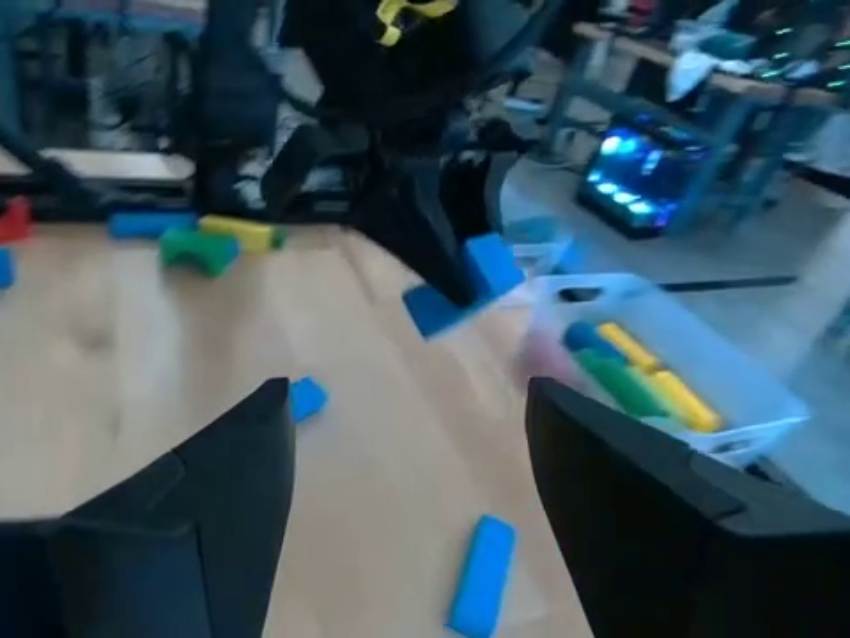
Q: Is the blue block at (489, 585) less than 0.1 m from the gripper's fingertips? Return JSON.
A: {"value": false}
